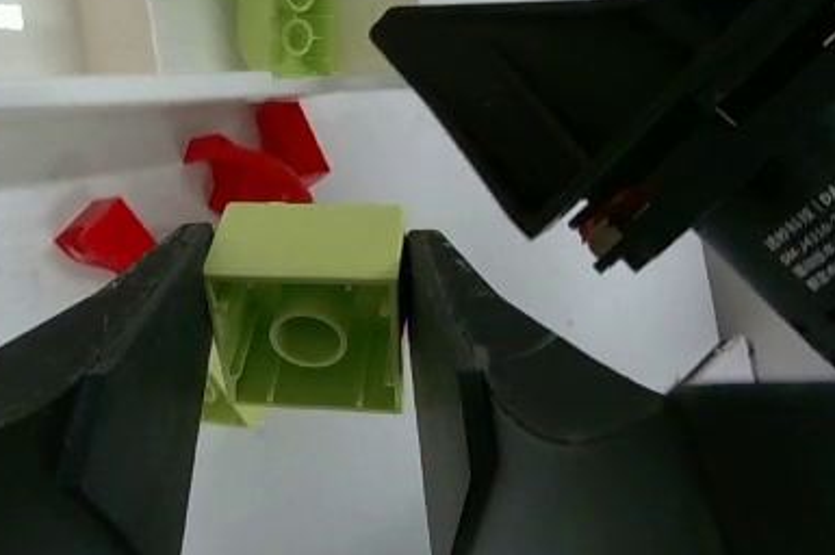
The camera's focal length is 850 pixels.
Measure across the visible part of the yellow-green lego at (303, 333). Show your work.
Real size ~ 3.6 cm
Edge pixels: (302, 405), (305, 204)
Size in the image = sqrt((305 - 302)**2 + (405 - 204)**2) = 201 px
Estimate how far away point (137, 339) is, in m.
0.093
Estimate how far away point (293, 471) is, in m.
0.314
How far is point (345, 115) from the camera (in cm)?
36.0
